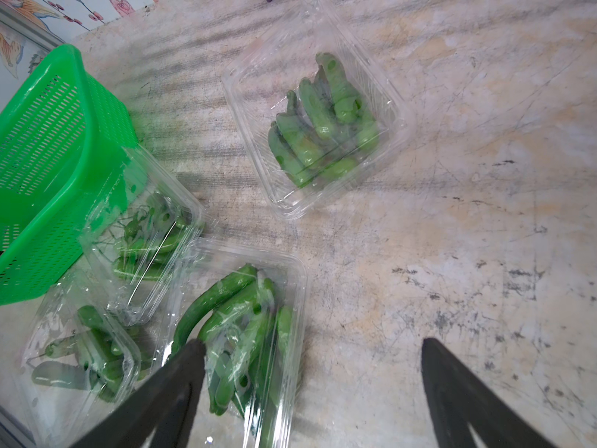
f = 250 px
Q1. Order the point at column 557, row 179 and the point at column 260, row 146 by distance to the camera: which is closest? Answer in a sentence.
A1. Comparing the point at column 557, row 179 and the point at column 260, row 146, the smaller distance from the camera belongs to the point at column 557, row 179.

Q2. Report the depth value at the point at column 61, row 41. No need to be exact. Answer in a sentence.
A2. From the lens, the point at column 61, row 41 is about 65 centimeters away.

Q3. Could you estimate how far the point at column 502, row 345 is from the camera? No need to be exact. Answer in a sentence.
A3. In camera coordinates, the point at column 502, row 345 has a depth of 18 centimeters.

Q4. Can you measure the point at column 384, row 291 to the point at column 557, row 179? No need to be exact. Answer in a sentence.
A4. The point at column 557, row 179 lies at a distance from the point at column 384, row 291 of about 16 centimeters.

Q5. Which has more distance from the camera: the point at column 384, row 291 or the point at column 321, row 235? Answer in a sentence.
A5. Of the point at column 321, row 235 and the point at column 384, row 291, the more distant from the viewpoint is the point at column 321, row 235.

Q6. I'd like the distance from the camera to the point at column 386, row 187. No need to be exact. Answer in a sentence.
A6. The camera's distance to the point at column 386, row 187 comes out to 24 centimeters.

